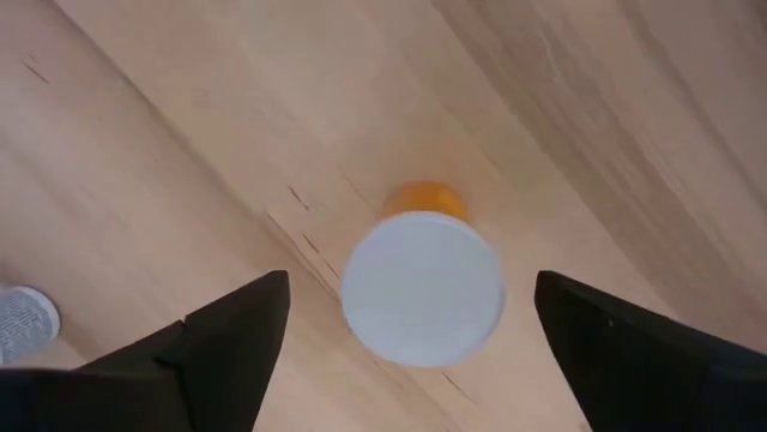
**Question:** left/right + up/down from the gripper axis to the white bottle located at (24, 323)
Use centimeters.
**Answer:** 18.8 left, 6.0 down

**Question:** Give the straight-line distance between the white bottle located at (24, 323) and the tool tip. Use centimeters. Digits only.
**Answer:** 20.8

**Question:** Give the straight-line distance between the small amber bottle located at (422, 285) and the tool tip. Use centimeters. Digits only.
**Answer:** 0.7

